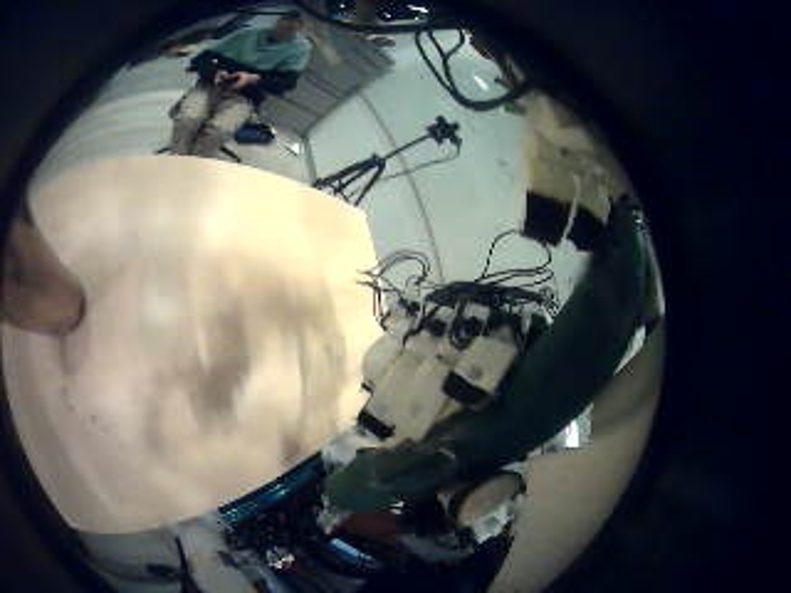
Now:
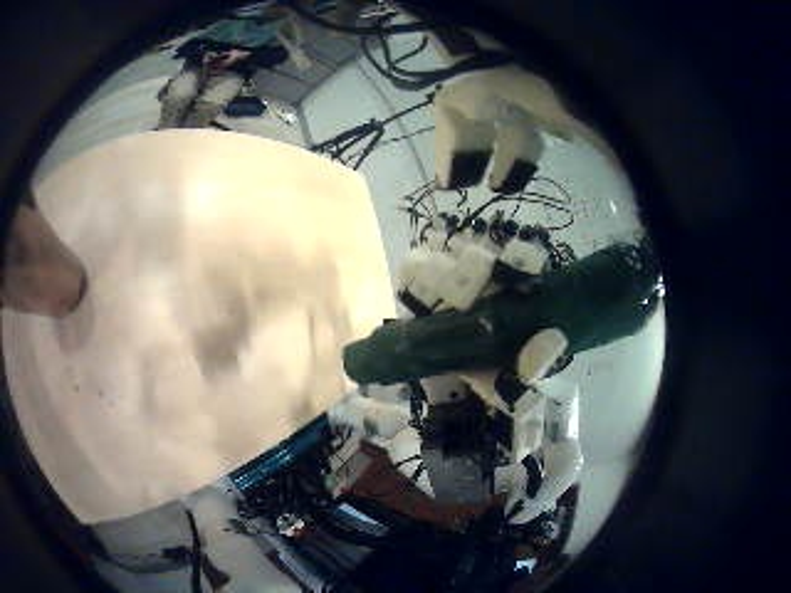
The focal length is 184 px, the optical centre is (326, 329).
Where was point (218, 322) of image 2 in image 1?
[214, 359]
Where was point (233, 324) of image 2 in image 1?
[229, 363]
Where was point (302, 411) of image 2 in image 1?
[293, 452]
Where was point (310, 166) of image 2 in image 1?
[312, 203]
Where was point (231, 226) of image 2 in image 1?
[232, 263]
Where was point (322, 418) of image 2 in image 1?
[316, 457]
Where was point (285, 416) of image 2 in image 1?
[276, 456]
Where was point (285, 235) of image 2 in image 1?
[285, 275]
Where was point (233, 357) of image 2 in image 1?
[227, 394]
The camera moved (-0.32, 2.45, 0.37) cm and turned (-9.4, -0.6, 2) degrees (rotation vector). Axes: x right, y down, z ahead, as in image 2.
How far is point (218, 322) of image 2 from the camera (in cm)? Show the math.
In image 1: (214, 359)
Lens distortion: too large to triangulate
Depth by eye ≈ 30.7 cm
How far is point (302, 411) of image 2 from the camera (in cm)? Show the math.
In image 1: (293, 452)
Lens distortion: too large to triangulate
Depth by eye ≈ 43.2 cm
